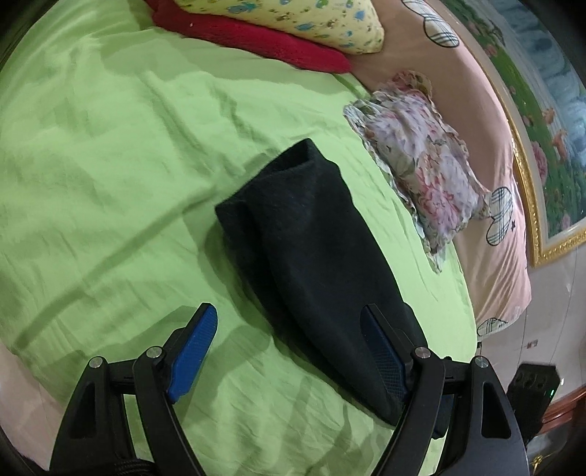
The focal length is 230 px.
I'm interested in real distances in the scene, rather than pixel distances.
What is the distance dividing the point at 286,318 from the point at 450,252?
0.658 m

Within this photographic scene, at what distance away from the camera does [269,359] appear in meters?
0.139

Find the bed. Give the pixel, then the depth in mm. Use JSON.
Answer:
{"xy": [109, 164], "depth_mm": 96}

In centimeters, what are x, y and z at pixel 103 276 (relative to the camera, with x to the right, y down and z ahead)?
(-9.4, 1.6, 8.6)

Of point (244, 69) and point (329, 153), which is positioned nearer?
point (244, 69)

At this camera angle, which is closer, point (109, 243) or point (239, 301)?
point (109, 243)

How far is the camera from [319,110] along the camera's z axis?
0.314 meters

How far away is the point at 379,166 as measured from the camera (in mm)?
415

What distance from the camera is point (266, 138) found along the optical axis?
0.199 metres

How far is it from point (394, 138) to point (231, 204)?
441mm

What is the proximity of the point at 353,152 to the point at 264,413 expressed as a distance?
372 millimetres

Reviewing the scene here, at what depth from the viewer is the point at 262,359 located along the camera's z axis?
136 millimetres

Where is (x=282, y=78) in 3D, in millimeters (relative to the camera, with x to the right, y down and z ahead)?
(-9, -256, 276)

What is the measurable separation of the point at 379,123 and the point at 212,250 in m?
0.460

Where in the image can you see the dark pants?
(311, 256)

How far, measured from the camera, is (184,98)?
0.471 ft

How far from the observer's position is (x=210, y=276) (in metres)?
0.130

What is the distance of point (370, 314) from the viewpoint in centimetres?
10.0

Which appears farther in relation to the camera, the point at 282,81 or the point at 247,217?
the point at 282,81
